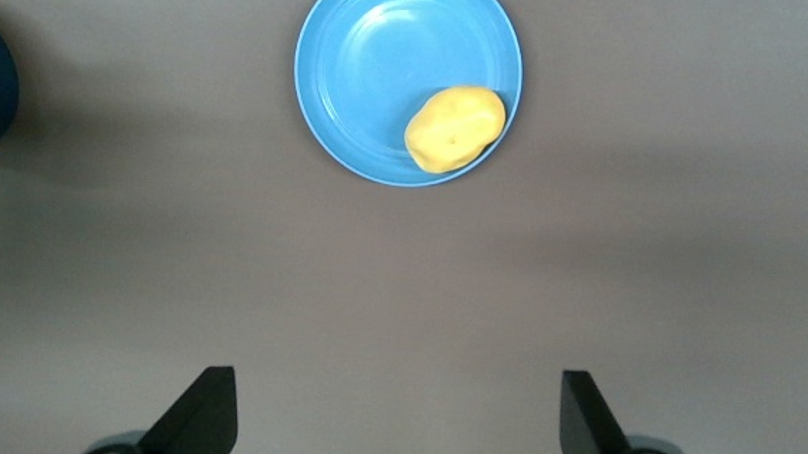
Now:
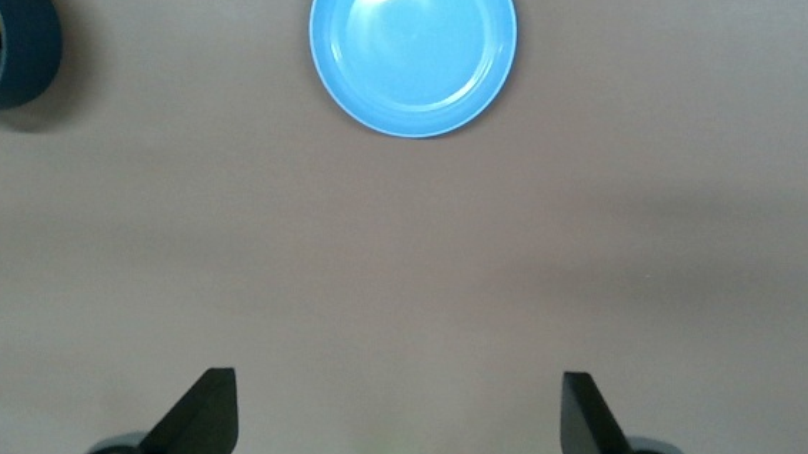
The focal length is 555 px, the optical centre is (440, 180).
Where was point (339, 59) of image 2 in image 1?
[328, 105]
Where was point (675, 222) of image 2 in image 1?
[689, 266]
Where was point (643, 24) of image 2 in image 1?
[657, 60]
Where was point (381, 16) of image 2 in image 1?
[373, 55]
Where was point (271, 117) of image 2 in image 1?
[255, 163]
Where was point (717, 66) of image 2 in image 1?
[735, 103]
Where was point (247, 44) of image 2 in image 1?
[226, 85]
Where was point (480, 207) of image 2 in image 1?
[482, 255]
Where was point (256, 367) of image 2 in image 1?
[245, 423]
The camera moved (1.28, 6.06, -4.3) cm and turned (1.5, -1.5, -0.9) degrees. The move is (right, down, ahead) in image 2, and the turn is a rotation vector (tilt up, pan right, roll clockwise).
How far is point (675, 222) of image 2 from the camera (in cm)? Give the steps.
Match in image 1: (689, 266)
Lens distortion: small
Corrected for the turn = (689, 266) rotated by (-1.5, 1.5, 0.9) degrees = (706, 286)
Disparity in y = 286 - 222 = 64 px
Pixels from centre = 286 - 180 = 106 px
Depth = (focal length · move down - pixels from centre · move ahead) / disparity = (555 · 6.06 - 106 · (-4.3)) / 64 = (3363.3 - (-455.8)) / 64 = 3819.1 / 64 = 59.7 cm
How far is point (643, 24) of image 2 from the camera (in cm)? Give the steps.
Match in image 1: (657, 60)
Lens distortion: small
Corrected for the turn = (657, 60) rotated by (-1.5, 1.5, 0.9) degrees = (674, 77)
Disparity in y = 77 - 24 = 53 px
Pixels from centre = 77 - 180 = -103 px
Depth = (focal length · move down - pixels from centre · move ahead) / disparity = (555 · 6.06 - (-103) · (-4.3)) / 53 = (3363.3 - 442.9) / 53 = 2920.4 / 53 = 55.1 cm
